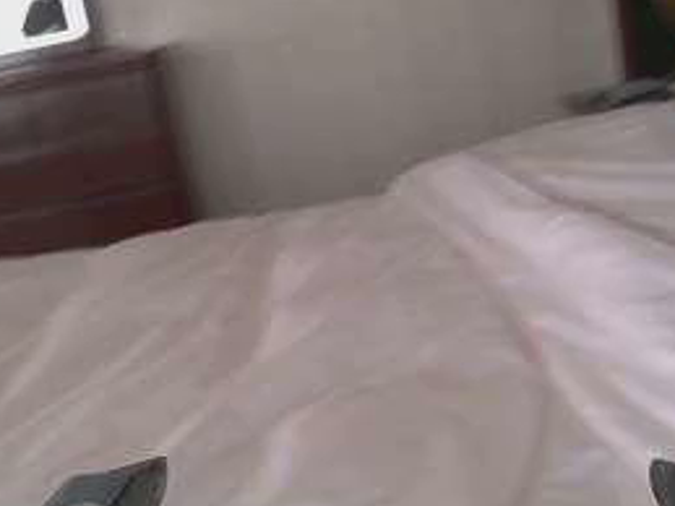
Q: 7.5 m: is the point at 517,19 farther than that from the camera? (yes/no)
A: No
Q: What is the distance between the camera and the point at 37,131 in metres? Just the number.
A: 3.1
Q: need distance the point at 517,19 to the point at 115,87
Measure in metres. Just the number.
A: 1.4
